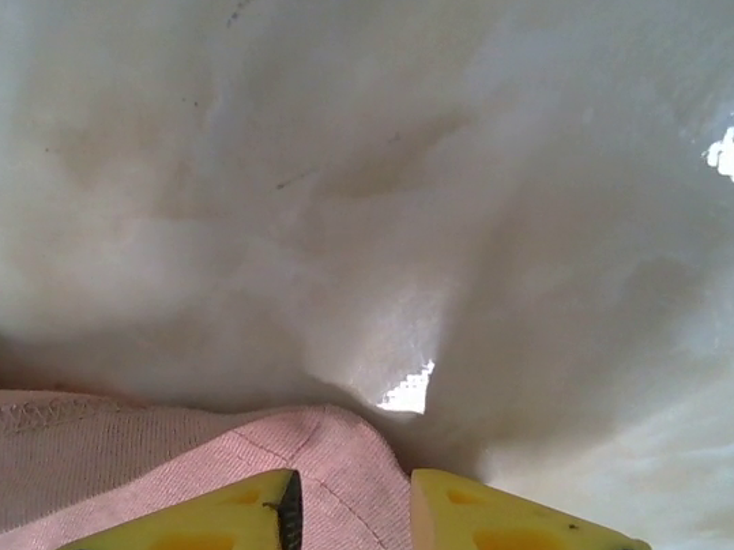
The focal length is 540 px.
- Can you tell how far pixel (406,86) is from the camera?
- Roughly 7.0 centimetres
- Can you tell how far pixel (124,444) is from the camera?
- Roughly 9.9 centimetres
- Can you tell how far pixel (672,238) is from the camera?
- Roughly 7.2 centimetres
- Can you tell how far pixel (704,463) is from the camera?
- Roughly 8.9 centimetres
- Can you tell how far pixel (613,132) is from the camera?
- Roughly 6.8 centimetres
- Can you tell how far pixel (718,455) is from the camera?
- Roughly 8.7 centimetres
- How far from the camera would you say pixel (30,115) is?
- Roughly 8.1 centimetres
